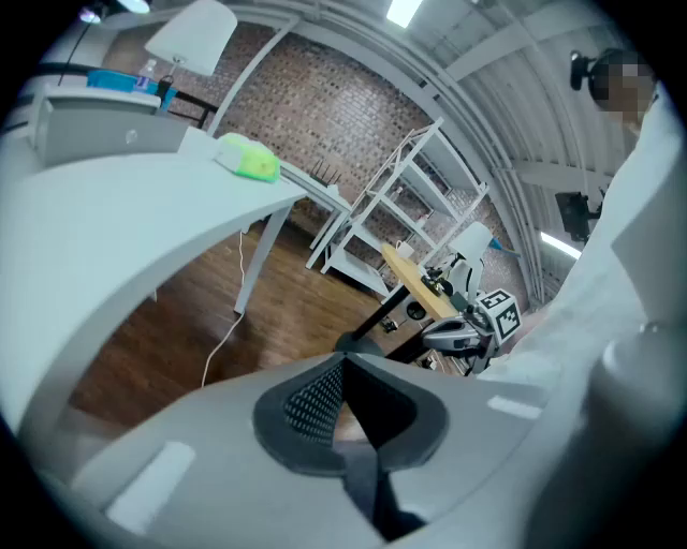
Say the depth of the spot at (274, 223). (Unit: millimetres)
Approx. 616 mm.
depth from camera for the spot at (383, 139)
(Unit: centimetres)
Approx. 157.6 cm.
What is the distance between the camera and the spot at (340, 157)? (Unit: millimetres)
Approx. 1661 mm.
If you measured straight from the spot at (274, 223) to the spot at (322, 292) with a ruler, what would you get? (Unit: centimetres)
Approx. 90.1 cm.
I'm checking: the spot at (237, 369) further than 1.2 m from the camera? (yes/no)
No.
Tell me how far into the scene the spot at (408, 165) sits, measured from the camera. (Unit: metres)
Approx. 1.222 m.
